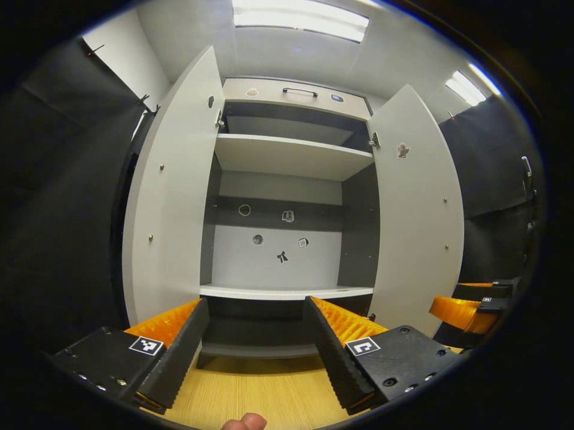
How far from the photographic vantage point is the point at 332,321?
10.3cm

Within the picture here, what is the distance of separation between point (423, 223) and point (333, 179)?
0.428m

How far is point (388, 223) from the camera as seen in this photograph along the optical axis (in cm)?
41.9

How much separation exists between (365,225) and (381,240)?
10.7 cm

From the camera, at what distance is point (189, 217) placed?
0.966 feet

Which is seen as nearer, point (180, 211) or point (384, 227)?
point (180, 211)

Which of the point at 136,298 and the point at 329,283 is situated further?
the point at 329,283

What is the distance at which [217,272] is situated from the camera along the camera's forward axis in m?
0.604

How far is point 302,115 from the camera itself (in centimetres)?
50.0

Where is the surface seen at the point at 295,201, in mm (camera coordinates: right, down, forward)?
(32, -54, 680)

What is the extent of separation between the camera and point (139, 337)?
53mm

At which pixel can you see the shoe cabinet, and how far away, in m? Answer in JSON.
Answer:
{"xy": [294, 92], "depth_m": 0.456}

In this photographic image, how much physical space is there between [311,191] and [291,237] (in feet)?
0.667

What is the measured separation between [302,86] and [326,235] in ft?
1.931

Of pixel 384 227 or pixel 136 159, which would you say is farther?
pixel 136 159

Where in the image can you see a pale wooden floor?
(252,390)

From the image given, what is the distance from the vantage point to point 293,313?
0.602 m

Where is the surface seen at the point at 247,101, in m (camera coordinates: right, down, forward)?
(-0.096, -0.356, 0.430)

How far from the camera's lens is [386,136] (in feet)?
1.341
